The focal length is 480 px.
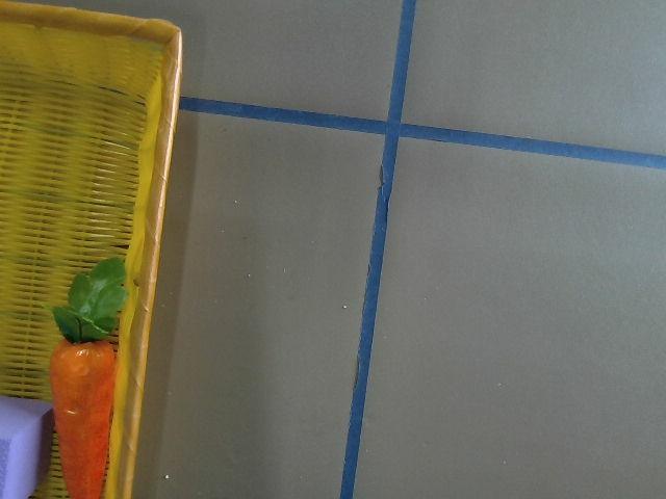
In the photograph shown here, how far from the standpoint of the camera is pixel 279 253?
14.56 inches

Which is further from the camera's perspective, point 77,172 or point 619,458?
point 619,458

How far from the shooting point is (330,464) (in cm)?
38.0

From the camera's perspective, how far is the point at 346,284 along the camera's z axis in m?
0.373

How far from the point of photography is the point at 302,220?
1.210 ft

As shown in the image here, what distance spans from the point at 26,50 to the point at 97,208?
0.375 ft

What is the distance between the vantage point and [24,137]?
0.351m

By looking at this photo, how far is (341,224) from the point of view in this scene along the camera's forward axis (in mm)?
370

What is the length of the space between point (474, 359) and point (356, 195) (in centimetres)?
15.8

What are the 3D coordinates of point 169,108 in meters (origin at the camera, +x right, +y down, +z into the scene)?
(-0.103, -0.087, 0.299)

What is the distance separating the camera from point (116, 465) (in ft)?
1.045

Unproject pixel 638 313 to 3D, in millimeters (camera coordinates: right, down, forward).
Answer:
(240, 52, 378)

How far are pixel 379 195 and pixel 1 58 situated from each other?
286 mm

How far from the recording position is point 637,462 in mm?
386

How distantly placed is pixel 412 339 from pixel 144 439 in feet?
0.733

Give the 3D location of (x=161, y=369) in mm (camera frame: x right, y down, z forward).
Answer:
(-133, 94, 372)

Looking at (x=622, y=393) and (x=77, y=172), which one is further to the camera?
(x=622, y=393)

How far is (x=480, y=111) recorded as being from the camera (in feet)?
1.204

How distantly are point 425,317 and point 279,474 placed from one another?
16.9cm

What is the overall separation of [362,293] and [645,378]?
0.775 ft
